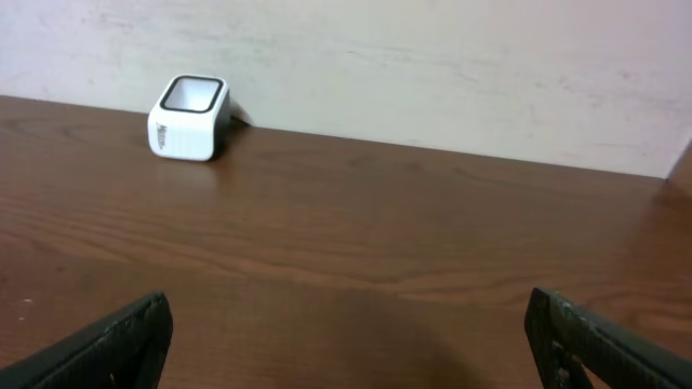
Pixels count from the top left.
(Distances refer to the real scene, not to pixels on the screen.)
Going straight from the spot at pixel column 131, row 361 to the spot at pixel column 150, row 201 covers thirty-six centimetres.
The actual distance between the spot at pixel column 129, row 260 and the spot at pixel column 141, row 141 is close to twenty-six centimetres.
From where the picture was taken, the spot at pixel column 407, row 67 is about fifty-four centimetres away.
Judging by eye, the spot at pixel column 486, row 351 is twenty-eight centimetres from the camera.
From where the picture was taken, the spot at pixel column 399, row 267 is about thirty-five centimetres away.
